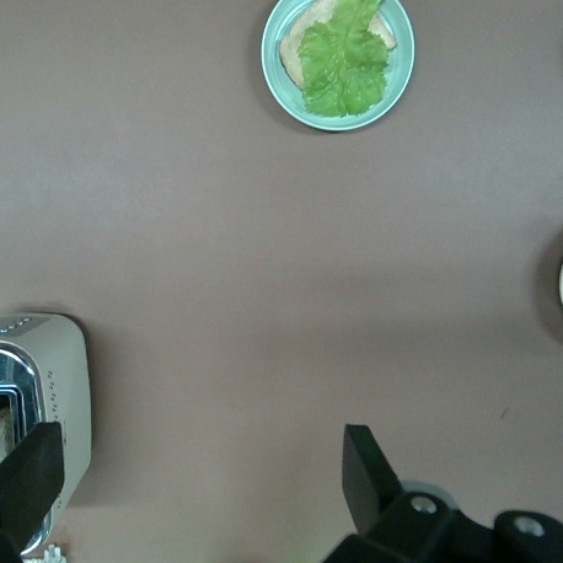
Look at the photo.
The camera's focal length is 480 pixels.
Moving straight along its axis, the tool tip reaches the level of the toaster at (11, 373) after 33.3 cm.
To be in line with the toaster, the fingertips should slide 22.5 cm left.
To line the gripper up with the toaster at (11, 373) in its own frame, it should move 22.5 cm left and 7.3 cm down.
